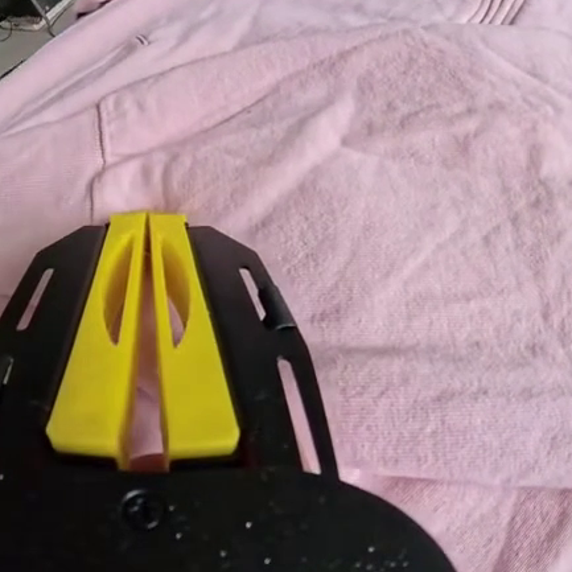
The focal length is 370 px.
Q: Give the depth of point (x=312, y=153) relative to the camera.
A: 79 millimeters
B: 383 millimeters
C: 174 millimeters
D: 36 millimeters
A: C
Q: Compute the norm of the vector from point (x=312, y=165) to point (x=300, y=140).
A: 14 millimeters
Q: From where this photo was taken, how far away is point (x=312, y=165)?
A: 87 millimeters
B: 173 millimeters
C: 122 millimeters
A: B
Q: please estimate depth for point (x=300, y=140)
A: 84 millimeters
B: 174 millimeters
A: B
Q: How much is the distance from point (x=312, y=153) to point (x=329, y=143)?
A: 11 millimeters
